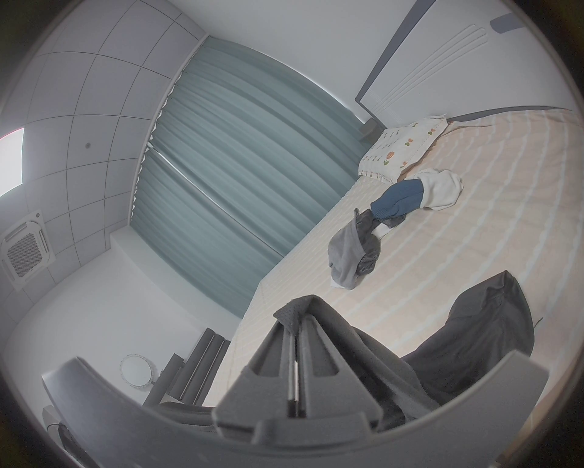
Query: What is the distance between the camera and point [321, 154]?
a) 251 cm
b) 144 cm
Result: b) 144 cm
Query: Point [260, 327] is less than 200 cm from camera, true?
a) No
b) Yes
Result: b) Yes
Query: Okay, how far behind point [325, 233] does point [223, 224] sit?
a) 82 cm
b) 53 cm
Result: a) 82 cm
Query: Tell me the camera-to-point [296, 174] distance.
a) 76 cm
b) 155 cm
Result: b) 155 cm
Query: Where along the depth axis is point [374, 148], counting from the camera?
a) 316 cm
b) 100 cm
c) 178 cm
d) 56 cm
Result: b) 100 cm
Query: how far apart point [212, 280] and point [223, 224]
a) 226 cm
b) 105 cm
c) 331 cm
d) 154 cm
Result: b) 105 cm
